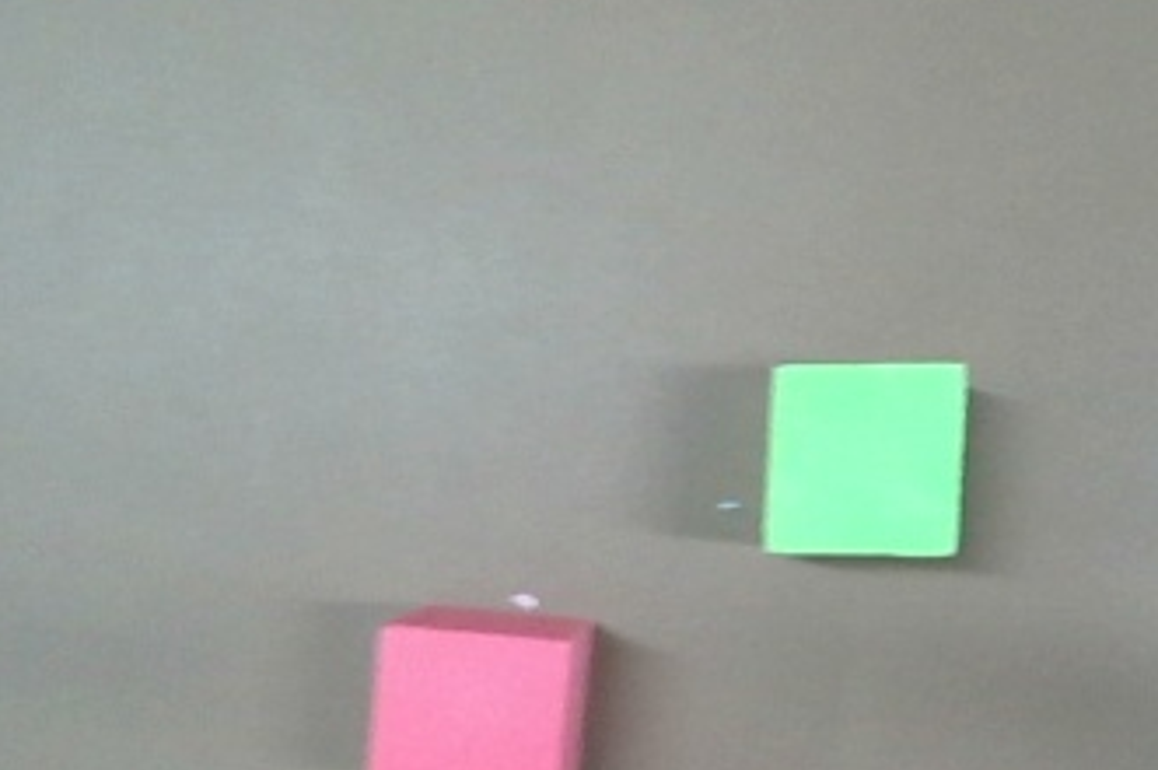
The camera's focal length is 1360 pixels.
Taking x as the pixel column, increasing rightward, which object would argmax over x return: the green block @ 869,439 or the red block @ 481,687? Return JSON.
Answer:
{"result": "the green block"}
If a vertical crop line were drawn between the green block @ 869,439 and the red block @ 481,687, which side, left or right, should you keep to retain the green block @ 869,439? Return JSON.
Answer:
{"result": "right"}
